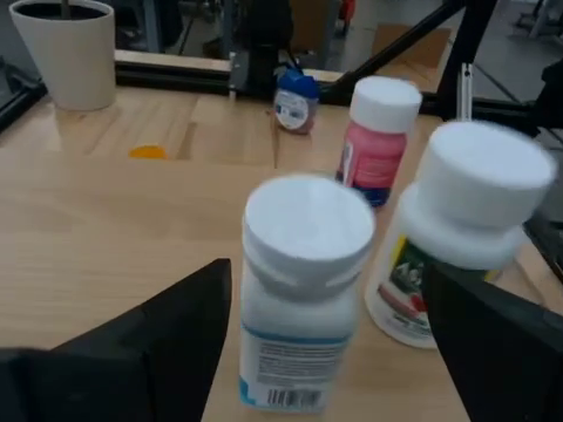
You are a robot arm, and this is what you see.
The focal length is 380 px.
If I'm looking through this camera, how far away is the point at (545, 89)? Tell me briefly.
In camera coordinates, the point at (545, 89) has a depth of 769 millimetres.
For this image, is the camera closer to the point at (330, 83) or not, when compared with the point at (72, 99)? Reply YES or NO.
NO.
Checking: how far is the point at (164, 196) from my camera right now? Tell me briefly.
Along the camera's viewing axis, the point at (164, 196) is 241 millimetres out.
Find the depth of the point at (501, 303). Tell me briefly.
From where the picture was taken, the point at (501, 303) is about 75 millimetres away.
